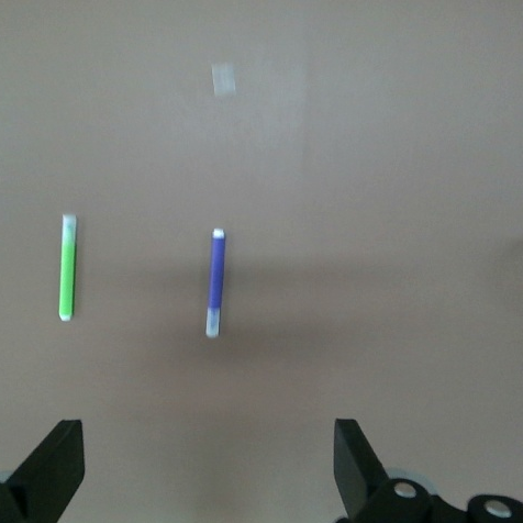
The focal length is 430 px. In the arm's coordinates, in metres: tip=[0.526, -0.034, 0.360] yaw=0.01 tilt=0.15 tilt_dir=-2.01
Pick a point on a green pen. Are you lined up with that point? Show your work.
Green pen: at (68, 220)
Spot straight below the gripper: (247, 252)
Error right in the picture ≈ -0.218 m
Error up in the picture ≈ 0.042 m
Picture right, in the arm's axes = (cos(yaw), sin(yaw)) = (cos(0.01), sin(0.01)) = (1.000, 0.010)
Picture up, in the arm's axes = (-sin(yaw), cos(yaw)) = (-0.010, 1.000)
Move = error right × picture right + error up × picture up = -0.218 × (1.000, 0.010) + 0.042 × (-0.010, 1.000) = (-0.218, 0.040) m
Target = tip + move = (0.526, -0.034) + (-0.218, 0.040) = (0.308, 0.006) m
Distance to move = √((-0.218)² + 0.040²) = 0.222 m
Lined up (within 0.02 m)? 0.222 ≥ 0.02, so no
